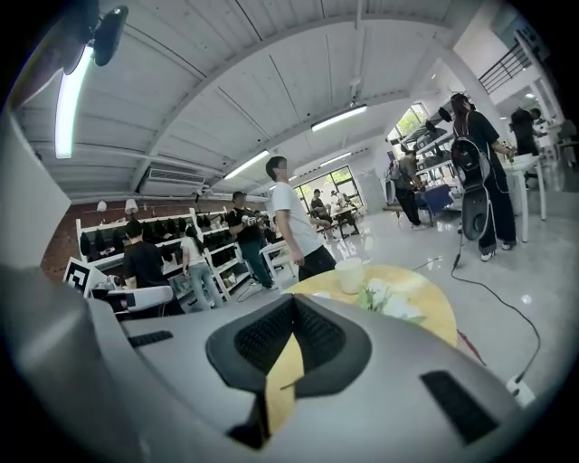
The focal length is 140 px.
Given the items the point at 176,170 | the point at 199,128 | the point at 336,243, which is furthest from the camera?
the point at 336,243

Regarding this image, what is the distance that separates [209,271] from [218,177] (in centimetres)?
246.5

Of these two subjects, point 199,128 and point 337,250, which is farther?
point 337,250

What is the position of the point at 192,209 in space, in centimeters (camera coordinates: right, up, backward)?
(-211.4, 39.8, -242.8)

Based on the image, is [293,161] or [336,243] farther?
[293,161]

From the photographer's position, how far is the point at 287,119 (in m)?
2.28

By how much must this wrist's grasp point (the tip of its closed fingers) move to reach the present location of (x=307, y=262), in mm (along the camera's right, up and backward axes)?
(107, -218, -955)

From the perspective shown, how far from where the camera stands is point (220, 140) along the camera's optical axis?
2122mm

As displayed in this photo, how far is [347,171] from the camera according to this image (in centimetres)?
466.1

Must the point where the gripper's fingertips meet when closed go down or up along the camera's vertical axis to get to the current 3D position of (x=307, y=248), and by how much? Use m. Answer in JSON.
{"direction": "down", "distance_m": 0.095}

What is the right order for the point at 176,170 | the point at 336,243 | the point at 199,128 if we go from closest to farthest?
1. the point at 199,128
2. the point at 176,170
3. the point at 336,243

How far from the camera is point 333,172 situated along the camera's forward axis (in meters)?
4.75

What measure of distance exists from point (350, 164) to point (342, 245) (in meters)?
3.44

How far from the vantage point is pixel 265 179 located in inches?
185.70

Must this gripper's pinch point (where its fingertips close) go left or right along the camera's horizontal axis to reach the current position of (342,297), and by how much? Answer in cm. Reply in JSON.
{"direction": "right", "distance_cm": 15.5}

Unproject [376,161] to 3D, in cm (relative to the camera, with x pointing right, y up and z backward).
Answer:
(323.7, 264.8, -459.1)

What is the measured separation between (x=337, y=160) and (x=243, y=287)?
16.709 feet

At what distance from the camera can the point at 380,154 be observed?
4.52 meters

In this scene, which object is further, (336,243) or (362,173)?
(362,173)

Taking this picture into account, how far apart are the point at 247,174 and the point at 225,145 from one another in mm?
1627

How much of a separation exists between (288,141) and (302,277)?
2.90 m

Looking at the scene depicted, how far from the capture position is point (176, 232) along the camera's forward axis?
6.515 ft

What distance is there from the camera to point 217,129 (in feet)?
6.03

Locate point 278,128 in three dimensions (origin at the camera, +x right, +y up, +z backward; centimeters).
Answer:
(-34.0, 207.9, -246.7)

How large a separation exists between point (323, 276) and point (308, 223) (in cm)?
56.6

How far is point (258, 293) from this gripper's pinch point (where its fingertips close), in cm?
259.6

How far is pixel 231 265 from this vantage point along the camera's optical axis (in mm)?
2886
